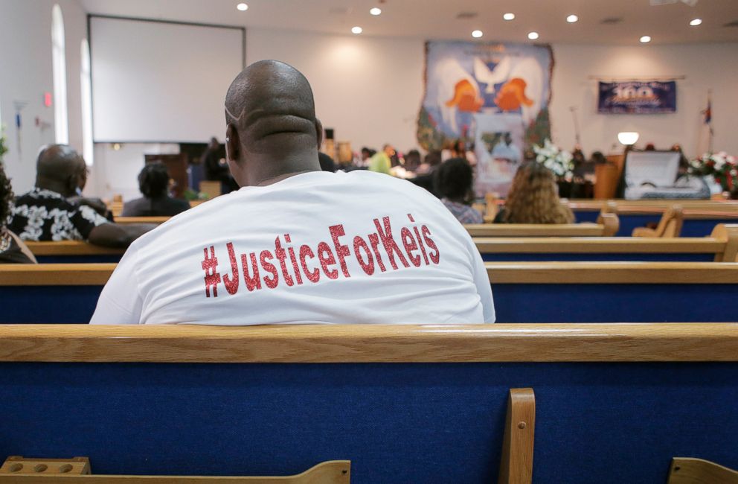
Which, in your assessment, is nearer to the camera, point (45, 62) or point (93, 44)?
point (45, 62)

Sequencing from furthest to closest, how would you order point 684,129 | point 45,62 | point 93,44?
point 684,129, point 93,44, point 45,62

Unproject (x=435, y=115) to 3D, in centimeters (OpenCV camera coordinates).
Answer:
(132, -252, 1259)

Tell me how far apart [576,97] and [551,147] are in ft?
21.7

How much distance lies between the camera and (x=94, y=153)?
1099 centimetres

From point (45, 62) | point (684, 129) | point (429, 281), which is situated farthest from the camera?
point (684, 129)

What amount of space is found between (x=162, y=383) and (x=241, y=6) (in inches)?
398

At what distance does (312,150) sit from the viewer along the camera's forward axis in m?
1.23

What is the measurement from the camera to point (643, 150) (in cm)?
697

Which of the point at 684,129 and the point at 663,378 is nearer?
the point at 663,378

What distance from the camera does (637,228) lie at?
13.9 feet

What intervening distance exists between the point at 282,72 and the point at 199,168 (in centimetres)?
968

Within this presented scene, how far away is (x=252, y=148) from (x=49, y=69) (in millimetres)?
8252

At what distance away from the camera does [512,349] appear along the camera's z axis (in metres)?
0.79

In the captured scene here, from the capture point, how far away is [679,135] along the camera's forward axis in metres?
13.1

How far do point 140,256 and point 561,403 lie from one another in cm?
67

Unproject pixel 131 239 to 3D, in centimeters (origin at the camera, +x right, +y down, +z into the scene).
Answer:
(-76, -1, 202)

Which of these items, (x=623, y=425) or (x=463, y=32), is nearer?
(x=623, y=425)

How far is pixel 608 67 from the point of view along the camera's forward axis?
12906 mm

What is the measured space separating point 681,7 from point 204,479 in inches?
441

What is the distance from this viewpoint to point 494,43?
12578 mm

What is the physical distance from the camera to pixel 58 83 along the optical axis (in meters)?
8.82

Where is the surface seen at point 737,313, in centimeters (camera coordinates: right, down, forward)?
(92, 18, 158)
